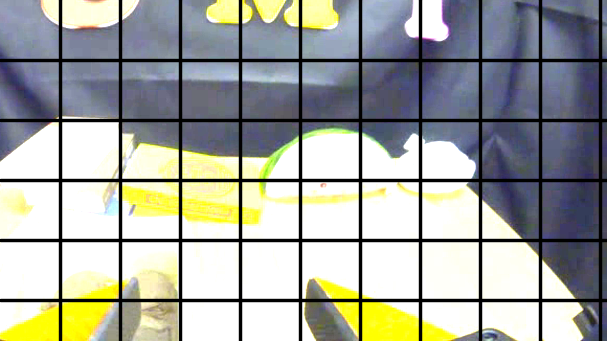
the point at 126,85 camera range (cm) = 78
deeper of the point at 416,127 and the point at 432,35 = point at 416,127
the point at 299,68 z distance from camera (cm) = 90
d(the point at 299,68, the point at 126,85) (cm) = 48
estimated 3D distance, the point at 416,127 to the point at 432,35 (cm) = 36
